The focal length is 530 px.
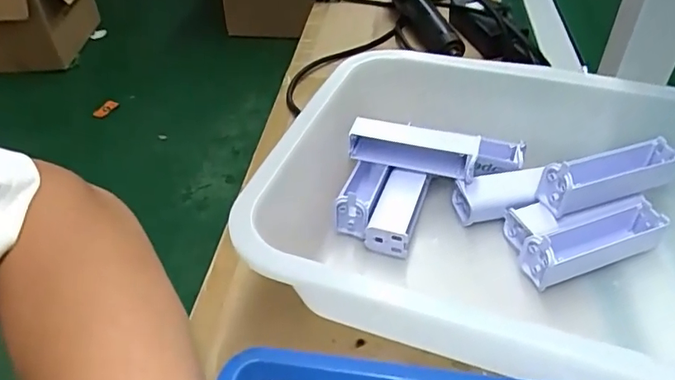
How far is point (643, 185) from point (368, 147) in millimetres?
205

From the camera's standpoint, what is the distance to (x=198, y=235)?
1.623m

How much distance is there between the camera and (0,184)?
23.3 centimetres

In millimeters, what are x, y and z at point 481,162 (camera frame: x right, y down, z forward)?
(118, -23, 437)

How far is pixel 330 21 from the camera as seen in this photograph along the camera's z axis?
719 millimetres

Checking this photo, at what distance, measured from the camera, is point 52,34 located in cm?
196.1

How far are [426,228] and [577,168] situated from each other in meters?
0.119

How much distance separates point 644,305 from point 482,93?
20.1cm

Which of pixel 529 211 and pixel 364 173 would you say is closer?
pixel 529 211

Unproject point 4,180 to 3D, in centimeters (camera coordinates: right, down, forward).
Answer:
(-15.1, -0.4, 23.7)

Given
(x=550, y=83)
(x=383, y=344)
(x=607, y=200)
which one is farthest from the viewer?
(x=550, y=83)

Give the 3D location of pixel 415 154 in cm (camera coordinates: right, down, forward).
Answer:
(6.2, -2.8, 41.9)

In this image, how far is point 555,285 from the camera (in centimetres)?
37.2

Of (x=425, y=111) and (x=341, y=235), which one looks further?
(x=425, y=111)

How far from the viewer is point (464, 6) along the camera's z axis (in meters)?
0.686

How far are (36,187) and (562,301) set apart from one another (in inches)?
13.03

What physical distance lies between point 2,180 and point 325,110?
0.740 feet

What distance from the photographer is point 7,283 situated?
23.4cm

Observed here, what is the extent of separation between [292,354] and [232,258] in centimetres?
10.9

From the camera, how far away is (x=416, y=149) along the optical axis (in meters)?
0.419

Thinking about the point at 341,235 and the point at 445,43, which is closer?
the point at 341,235

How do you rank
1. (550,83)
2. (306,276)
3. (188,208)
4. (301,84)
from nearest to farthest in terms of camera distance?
1. (306,276)
2. (550,83)
3. (301,84)
4. (188,208)

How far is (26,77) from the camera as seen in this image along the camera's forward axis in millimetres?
2178
